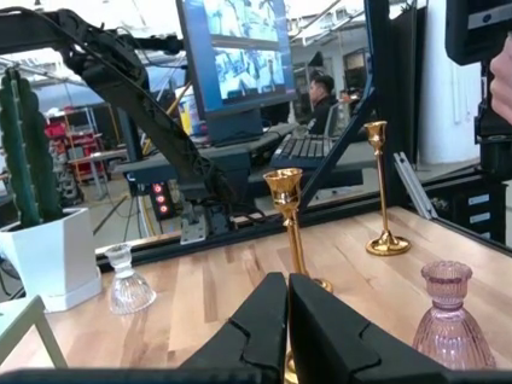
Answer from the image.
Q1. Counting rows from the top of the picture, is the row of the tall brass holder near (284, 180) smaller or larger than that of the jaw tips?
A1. smaller

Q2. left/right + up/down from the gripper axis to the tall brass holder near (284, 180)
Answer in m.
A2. 0.019 right, 0.030 down

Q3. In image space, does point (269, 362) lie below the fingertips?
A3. yes

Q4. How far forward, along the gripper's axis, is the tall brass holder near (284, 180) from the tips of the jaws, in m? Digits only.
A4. 0.246

